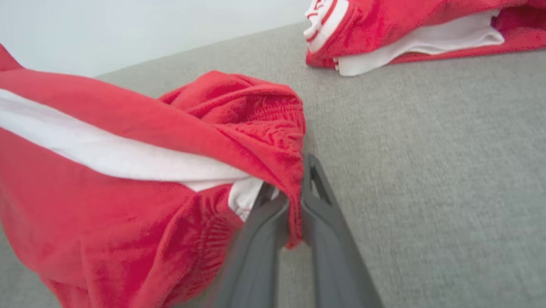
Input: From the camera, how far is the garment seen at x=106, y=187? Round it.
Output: around 13 cm
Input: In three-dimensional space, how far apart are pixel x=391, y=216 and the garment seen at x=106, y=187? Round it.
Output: around 13 cm
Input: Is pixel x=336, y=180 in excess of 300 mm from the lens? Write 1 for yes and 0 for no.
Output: 0
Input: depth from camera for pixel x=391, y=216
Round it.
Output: around 14 cm
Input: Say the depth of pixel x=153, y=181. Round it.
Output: around 12 cm
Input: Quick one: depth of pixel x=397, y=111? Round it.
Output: around 18 cm
